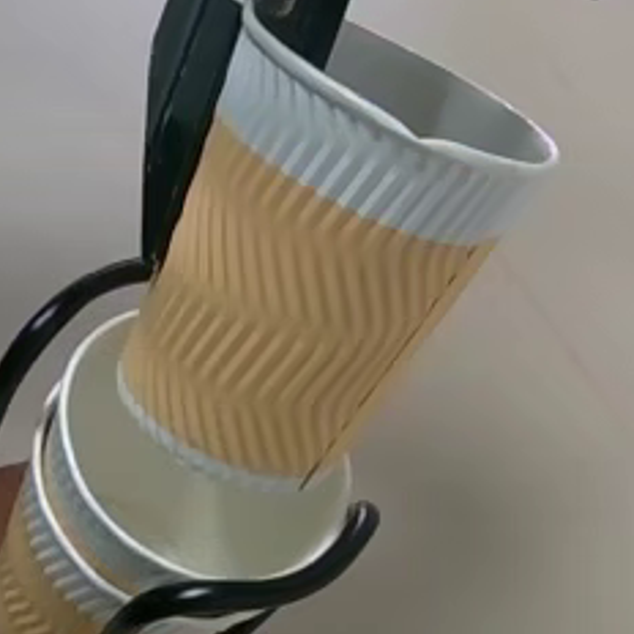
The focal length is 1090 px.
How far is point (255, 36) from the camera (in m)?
0.186
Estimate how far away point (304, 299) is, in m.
0.197
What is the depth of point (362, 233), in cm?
18.6
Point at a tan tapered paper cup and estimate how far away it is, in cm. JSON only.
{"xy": [356, 187], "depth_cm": 18.2}
